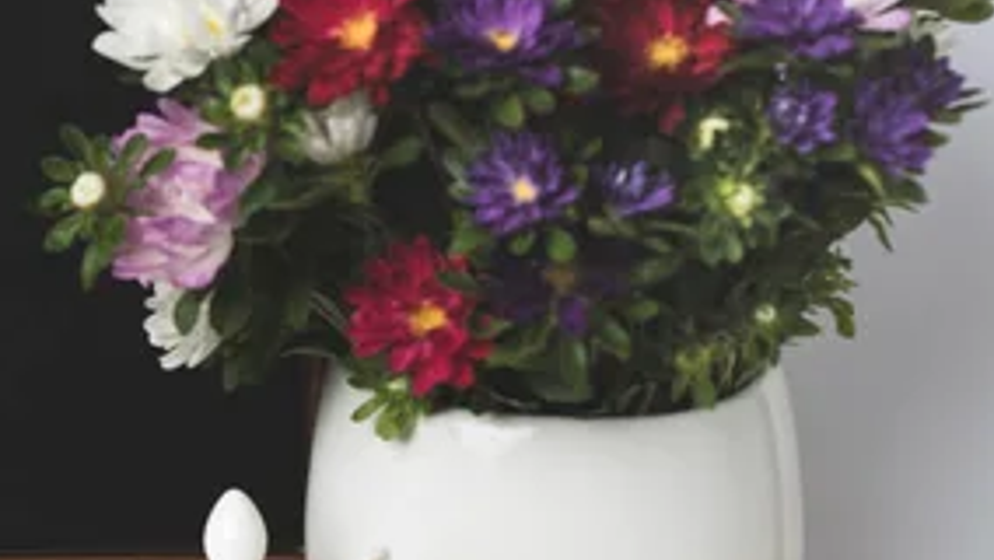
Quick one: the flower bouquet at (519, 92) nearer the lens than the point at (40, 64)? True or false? True
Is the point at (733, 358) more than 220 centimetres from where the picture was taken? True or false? False
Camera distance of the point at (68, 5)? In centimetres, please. Around 99.5 centimetres
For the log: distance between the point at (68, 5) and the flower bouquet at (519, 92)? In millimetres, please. Around 185 millimetres
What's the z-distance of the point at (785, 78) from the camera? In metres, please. Around 0.860 metres
